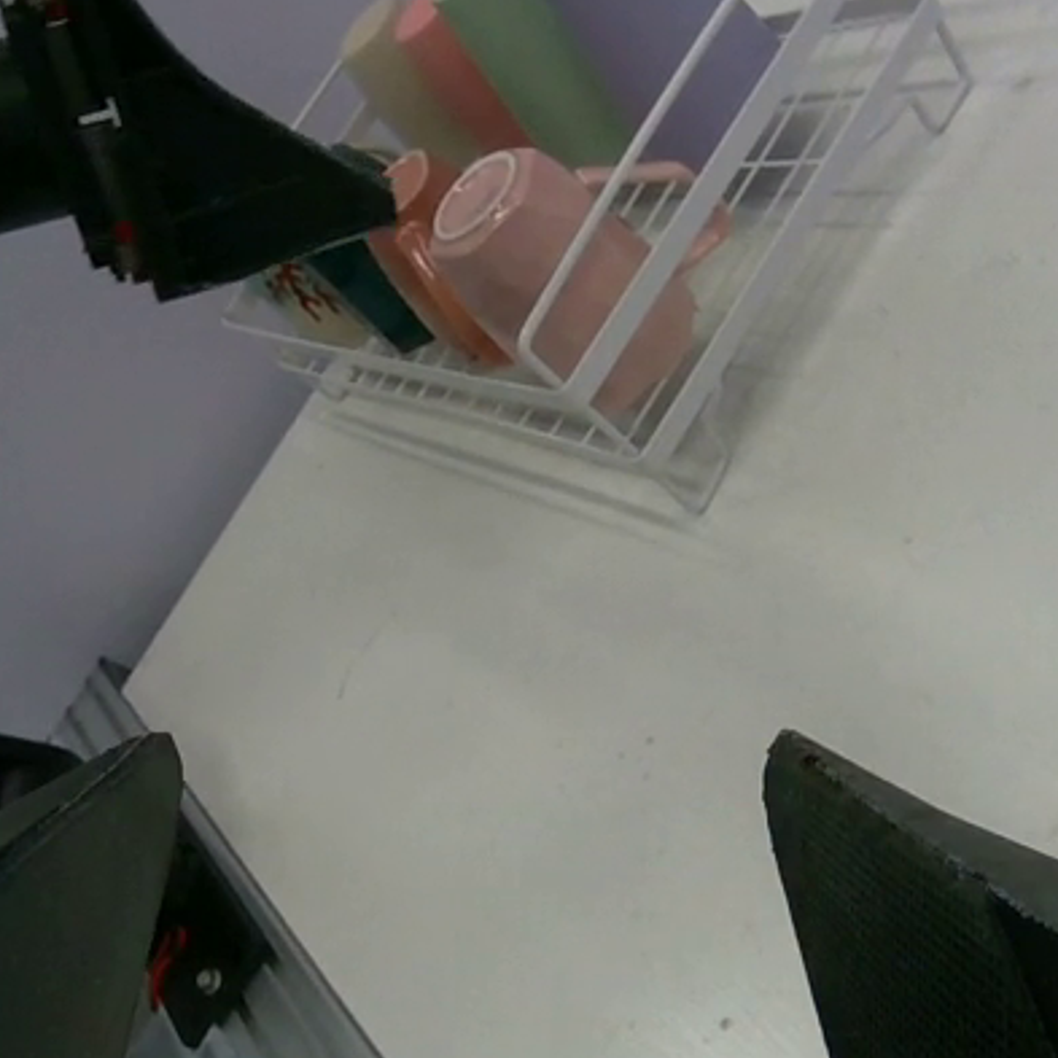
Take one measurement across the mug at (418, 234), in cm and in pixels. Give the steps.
Actual size ≈ 9.9 cm
Edges: (397, 159), (451, 345)
Size in pixels = √((451 − 397)² + (345 − 159)²) = 194 px
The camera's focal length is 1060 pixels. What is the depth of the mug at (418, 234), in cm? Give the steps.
Depth = focal length × actual size ÷ size in pixels = 1060 × 9.9 ÷ 194 = 54.1 cm
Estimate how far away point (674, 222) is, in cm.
43.5
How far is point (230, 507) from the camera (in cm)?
88.3
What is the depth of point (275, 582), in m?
0.74
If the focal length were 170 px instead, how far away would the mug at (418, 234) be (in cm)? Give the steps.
Depth = focal length × actual size ÷ size in pixels = 170 × 9.9 ÷ 194 = 8.7 cm
